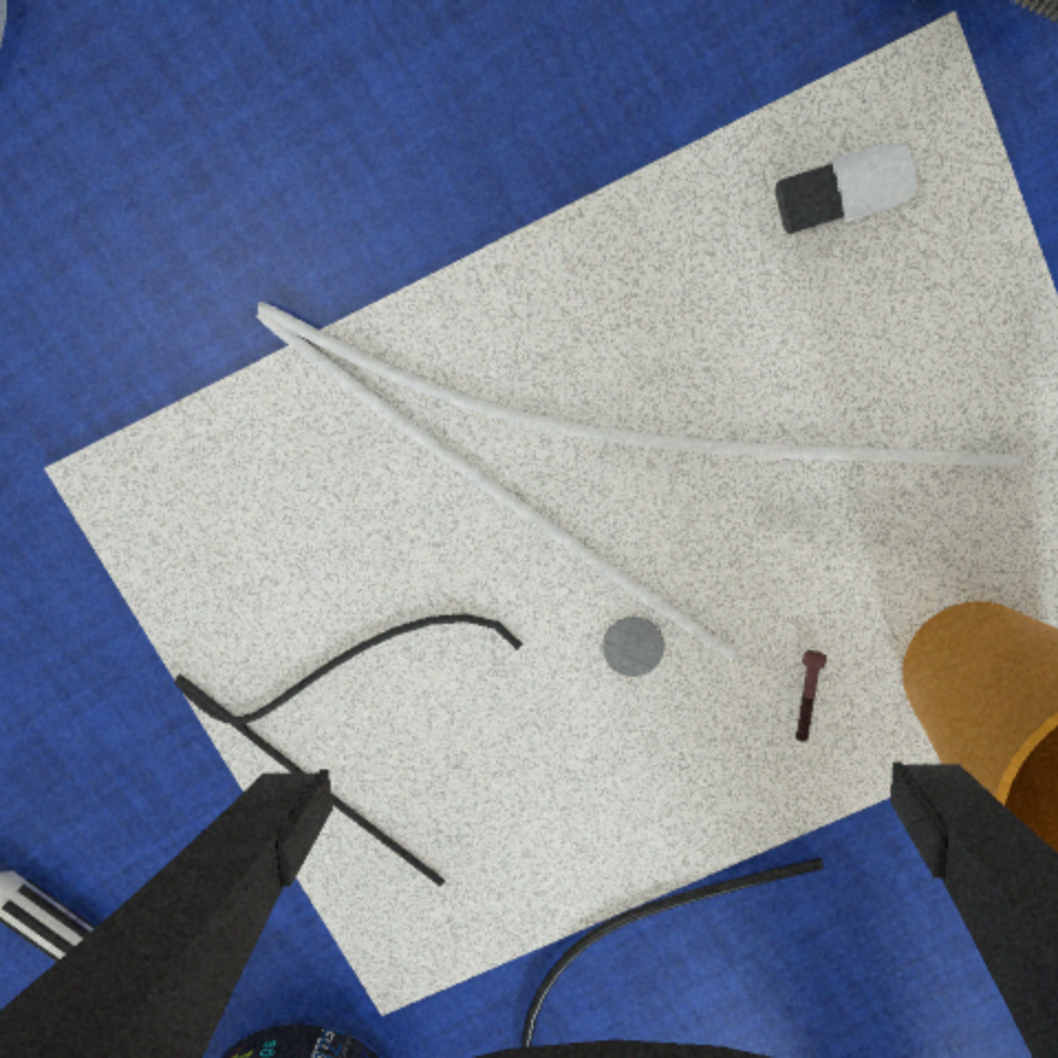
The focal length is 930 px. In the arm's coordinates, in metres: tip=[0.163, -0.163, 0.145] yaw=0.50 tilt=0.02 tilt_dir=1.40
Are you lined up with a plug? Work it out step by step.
Plug: at (847, 188)
Where the gripper would land: (601, 489)
Error right in the picture: about 0.082 m
Error up in the picture: about 0.101 m
Picture right, in the arm's axes = (cos(yaw), sin(yaw)) = (cos(0.50), sin(0.50)) = (0.878, 0.479)
Picture up, in the arm's axes = (-sin(yaw), cos(yaw)) = (-0.479, 0.878)
Move = error right * picture right + error up * picture up = 0.082 * (0.878, 0.479) + 0.101 * (-0.479, 0.878) = (0.024, 0.128) m
New position = tip + move = (0.163, -0.163) + (0.024, 0.128) = (0.187, -0.035) m
Length of the move = sqrt(0.024^2 + 0.128^2) = 0.130 m
Lined up (within 0.02 m)? 0.130 >= 0.02, so no
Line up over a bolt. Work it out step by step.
Bolt: at (814, 668)
Where the gripper would land: (601, 489)
Error right in the picture: about 0.078 m
Error up in the picture: about -0.068 m
Picture right, in the arm's axes = (cos(yaw), sin(yaw)) = (cos(0.50), sin(0.50)) = (0.878, 0.479)
Picture up, in the arm's axes = (-sin(yaw), cos(yaw)) = (-0.479, 0.878)
Move = error right * picture right + error up * picture up = 0.078 * (0.878, 0.479) + (-0.068) * (-0.479, 0.878) = (0.101, -0.022) m
New position = tip + move = (0.163, -0.163) + (0.101, -0.022) = (0.264, -0.185) m
Length of the move = sqrt(0.101^2 + (-0.022)^2) = 0.103 m
Already lined up (within 0.02 m)? 0.103 >= 0.02, so no
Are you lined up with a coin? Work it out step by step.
Coin: at (633, 646)
Where the gripper would land: (601, 489)
Error right in the picture: about 0.011 m
Error up in the picture: about -0.059 m
Picture right, in the arm's axes = (cos(yaw), sin(yaw)) = (cos(0.50), sin(0.50)) = (0.878, 0.479)
Picture up, in the arm's axes = (-sin(yaw), cos(yaw)) = (-0.479, 0.878)
Move = error right * picture right + error up * picture up = 0.011 * (0.878, 0.479) + (-0.059) * (-0.479, 0.878) = (0.038, -0.047) m
New position = tip + move = (0.163, -0.163) + (0.038, -0.047) = (0.201, -0.210) m
Length of the move = sqrt(0.038^2 + (-0.047)^2) = 0.060 m
Lined up (within 0.02 m)? 0.060 >= 0.02, so no
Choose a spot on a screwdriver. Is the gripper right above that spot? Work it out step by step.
Screwdriver: at (7, 895)
Where the gripper would land: (601, 489)
Error right in the picture: about -0.232 m
Error up in the picture: about -0.154 m
Picture right, in the arm's axes = (cos(yaw), sin(yaw)) = (cos(0.50), sin(0.50)) = (0.878, 0.479)
Picture up, in the arm's axes = (-sin(yaw), cos(yaw)) = (-0.479, 0.878)
Move = error right * picture right + error up * picture up = -0.232 * (0.878, 0.479) + (-0.154) * (-0.479, 0.878) = (-0.130, -0.246) m
New position = tip + move = (0.163, -0.163) + (-0.130, -0.246) = (0.033, -0.409) m
Length of the move = sqrt((-0.130)^2 + (-0.246)^2) = 0.278 m
Lined up (within 0.02 m)? 0.278 >= 0.02, so no
